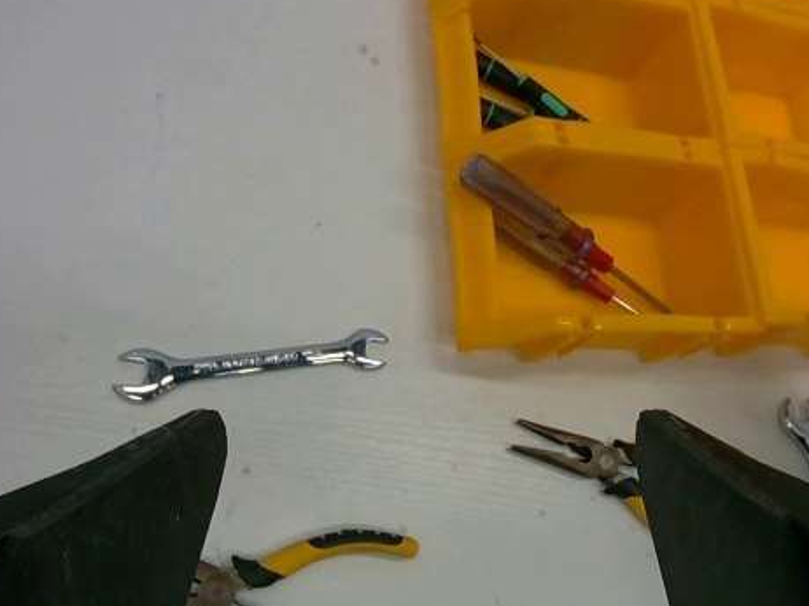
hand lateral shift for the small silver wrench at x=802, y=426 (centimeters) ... right: 25.3
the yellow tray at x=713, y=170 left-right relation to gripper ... right
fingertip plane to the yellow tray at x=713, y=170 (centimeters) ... 27.4
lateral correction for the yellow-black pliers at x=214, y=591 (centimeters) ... left: 11.4
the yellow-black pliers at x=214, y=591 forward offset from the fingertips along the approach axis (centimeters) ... 3.9
